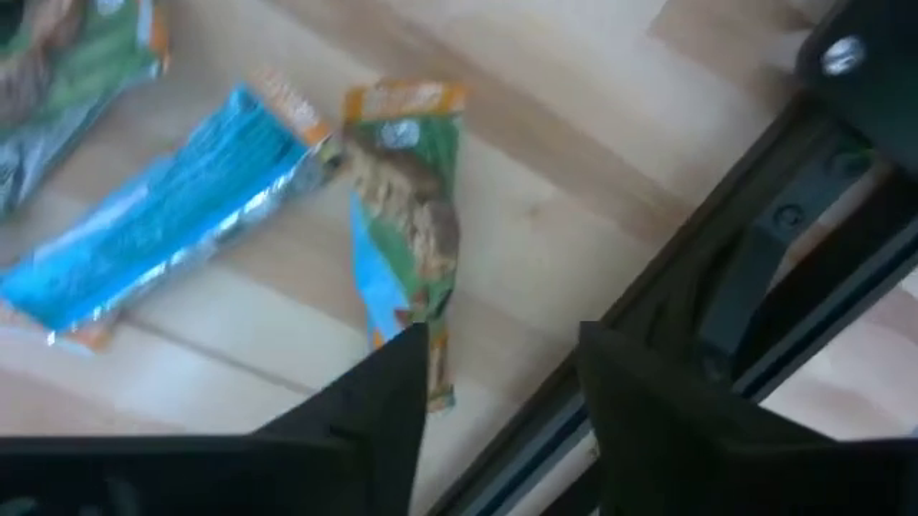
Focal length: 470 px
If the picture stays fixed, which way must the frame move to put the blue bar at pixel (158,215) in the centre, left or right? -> left
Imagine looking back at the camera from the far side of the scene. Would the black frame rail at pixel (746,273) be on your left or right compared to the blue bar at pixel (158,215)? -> left
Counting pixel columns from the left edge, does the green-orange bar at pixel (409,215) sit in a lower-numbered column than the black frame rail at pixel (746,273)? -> yes
